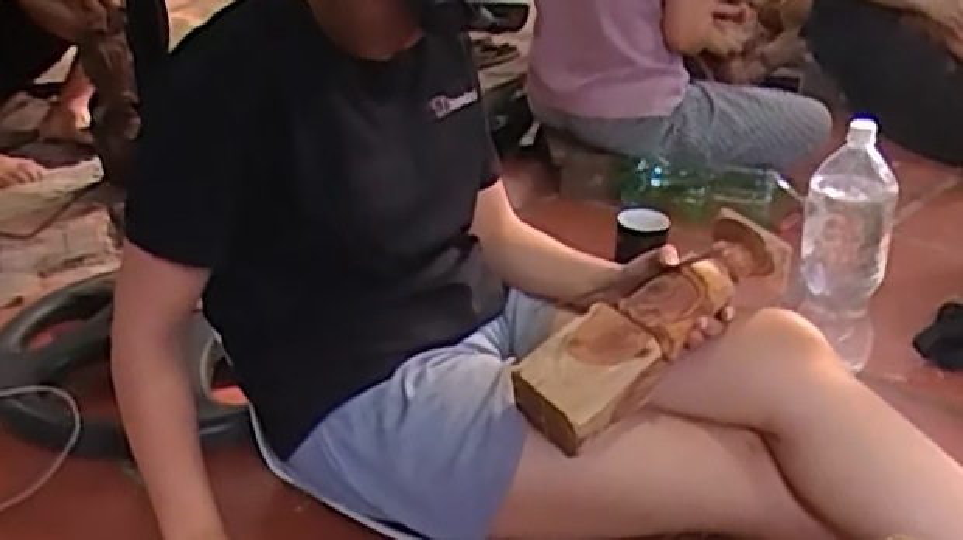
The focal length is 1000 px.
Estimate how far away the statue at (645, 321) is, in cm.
95.7
